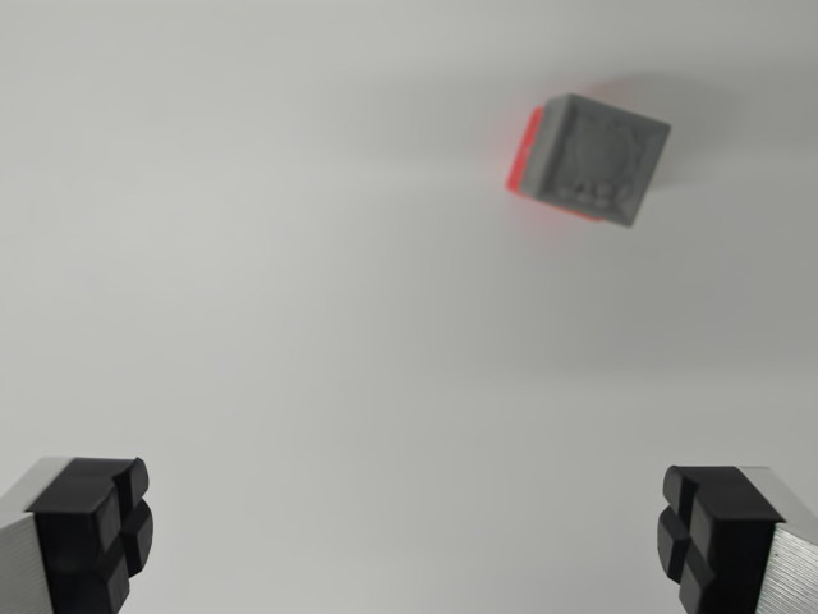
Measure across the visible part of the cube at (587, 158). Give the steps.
True span ~ 5.4 cm
Edges: (571, 210), (605, 104)
Span in the image = sqrt((605 - 571)**2 + (210 - 104)**2) = 111 px
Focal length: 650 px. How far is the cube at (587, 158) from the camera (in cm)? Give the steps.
Distance = focal length * true span / span in the image = 650 * 5.4 / 111 = 31.6 cm
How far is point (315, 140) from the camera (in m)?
0.430
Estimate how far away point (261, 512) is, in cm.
49.9
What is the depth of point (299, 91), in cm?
42.2
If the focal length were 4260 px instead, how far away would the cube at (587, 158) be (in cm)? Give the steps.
Distance = focal length * true span / span in the image = 4260 * 5.4 / 111 = 207.2 cm
